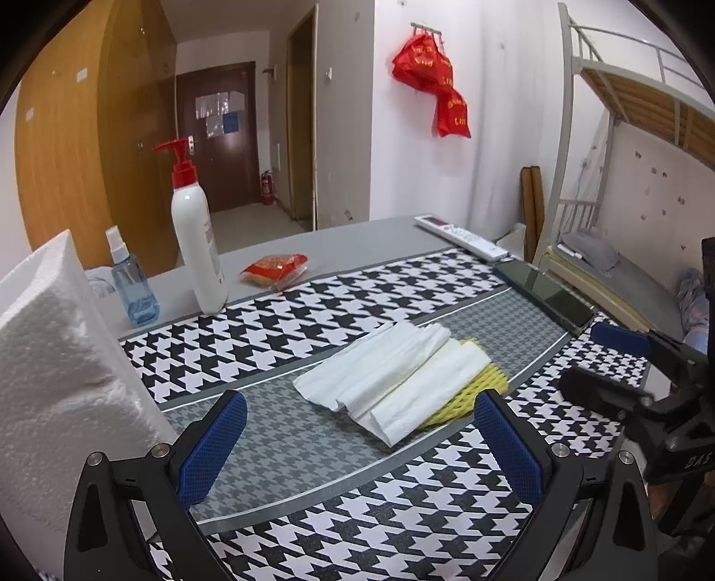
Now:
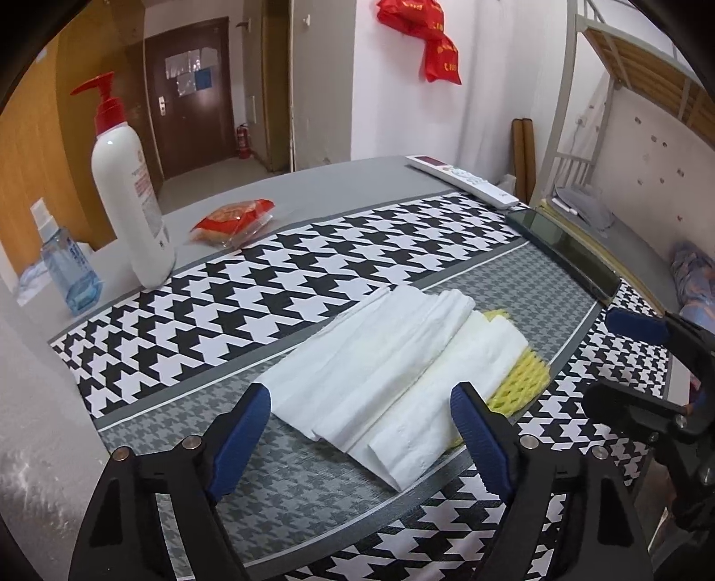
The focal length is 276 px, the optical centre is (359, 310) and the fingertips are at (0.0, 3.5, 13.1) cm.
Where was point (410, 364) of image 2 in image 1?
[399, 368]
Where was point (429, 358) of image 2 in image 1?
[414, 365]
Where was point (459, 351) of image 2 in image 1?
[436, 362]
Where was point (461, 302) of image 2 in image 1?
[440, 331]
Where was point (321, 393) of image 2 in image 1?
[341, 386]
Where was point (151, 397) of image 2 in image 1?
[212, 389]
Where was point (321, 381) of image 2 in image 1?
[341, 380]
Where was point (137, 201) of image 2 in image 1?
[206, 246]
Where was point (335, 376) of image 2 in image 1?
[350, 376]
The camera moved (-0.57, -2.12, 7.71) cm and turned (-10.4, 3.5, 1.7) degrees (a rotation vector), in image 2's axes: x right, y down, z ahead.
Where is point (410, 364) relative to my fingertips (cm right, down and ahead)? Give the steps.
In image 1: (399, 368)
Lens distortion: small
Corrected for the turn = (399, 368) rotated by (10.4, -3.5, -1.7) degrees = (382, 316)
Shift in y = 316 - 364 = -48 px
Pixels from centre = 316 - 310 = 6 px
Depth = (focal length * move down - pixels from centre * move ahead) / shift = (276 * (-2.12) - 6 * 7.71) / (-48) = (-585.12 - 46.26) / (-48) = -631.38 / (-48) = 13.2 cm
Right of the camera = (x - centre x) * depth / focal length = (410 - 359) * 13.2 / 276 = 2.4 cm
Down from the camera = (y - centre y) * depth / focal length = (364 - 310) * 13.2 / 276 = 2.6 cm
Offset = (right, down, depth) - fingertips = (2.4, 2.6, 13.2) - (0.0, 3.5, 13.1) = (2.4, -0.9, 0.1) cm
If I closed now, would that point be between the fingertips? maybe
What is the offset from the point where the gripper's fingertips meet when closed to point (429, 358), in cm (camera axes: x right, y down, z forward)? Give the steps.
In image 1: (414, 365)
Lens distortion: small
Corrected for the turn = (414, 365) rotated by (10.4, -3.5, -1.7) degrees = (397, 313)
Shift in y = 313 - 358 = -45 px
Pixels from centre = 313 - 310 = 3 px
Depth = (focal length * move down - pixels from centre * move ahead) / shift = (276 * (-2.12) - 3 * 7.71) / (-45) = (-585.12 - 23.13) / (-45) = -608.25 / (-45) = 13.5 cm
Right of the camera = (x - centre x) * depth / focal length = (429 - 359) * 13.5 / 276 = 3.4 cm
Down from the camera = (y - centre y) * depth / focal length = (358 - 310) * 13.5 / 276 = 2.3 cm
Offset = (right, down, depth) - fingertips = (3.4, 2.3, 13.5) - (0.0, 3.5, 13.1) = (3.4, -1.2, 0.4) cm
If I closed now, would that point be between the fingertips? maybe
